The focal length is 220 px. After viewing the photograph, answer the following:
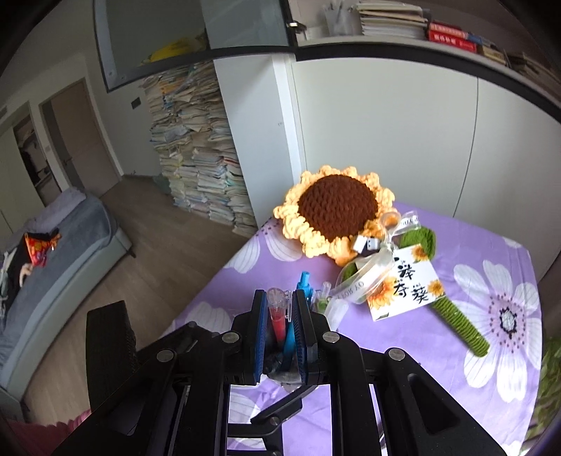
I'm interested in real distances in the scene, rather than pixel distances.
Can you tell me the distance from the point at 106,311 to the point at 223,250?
108.2 cm

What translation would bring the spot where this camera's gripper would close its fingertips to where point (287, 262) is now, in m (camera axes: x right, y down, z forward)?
(0.013, -0.001, 0.210)

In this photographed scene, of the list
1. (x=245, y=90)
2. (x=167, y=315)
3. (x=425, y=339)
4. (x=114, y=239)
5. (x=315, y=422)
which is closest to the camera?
(x=315, y=422)

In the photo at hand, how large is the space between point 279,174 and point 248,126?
199 millimetres

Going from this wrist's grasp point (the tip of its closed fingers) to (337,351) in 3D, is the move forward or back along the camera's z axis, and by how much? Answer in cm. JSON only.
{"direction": "back", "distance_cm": 6.1}

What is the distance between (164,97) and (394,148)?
1.139m

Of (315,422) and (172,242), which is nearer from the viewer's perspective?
(315,422)

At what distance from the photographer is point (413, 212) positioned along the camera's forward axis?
0.280 meters

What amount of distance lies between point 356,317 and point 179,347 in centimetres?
20.6

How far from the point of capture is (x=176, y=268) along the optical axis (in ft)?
3.594

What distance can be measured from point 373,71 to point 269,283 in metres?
0.553

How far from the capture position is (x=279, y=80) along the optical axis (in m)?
0.486

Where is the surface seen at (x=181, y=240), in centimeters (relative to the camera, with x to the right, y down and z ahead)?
(-61.8, 0.1, 127.4)

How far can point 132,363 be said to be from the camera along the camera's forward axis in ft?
0.236

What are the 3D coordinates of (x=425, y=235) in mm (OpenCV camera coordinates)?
(241, -7, 298)

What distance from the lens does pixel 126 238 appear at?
3.747ft

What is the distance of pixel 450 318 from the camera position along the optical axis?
0.196 m

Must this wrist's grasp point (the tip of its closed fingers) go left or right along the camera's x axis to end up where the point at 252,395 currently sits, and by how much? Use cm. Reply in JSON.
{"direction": "left", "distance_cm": 3.0}

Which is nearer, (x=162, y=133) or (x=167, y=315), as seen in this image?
(x=167, y=315)

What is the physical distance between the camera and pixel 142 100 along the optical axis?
1.421 meters

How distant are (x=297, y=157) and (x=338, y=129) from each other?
17.3 cm

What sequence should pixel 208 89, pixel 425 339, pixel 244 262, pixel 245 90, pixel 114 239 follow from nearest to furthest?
pixel 425 339 → pixel 244 262 → pixel 245 90 → pixel 208 89 → pixel 114 239

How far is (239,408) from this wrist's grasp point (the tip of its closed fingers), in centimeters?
16.9

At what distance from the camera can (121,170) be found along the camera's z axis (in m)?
2.794

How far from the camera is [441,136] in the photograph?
39.2 cm

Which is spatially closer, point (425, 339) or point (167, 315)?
point (425, 339)

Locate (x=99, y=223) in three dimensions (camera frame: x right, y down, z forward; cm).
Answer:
(-106.2, -9.4, 95.1)
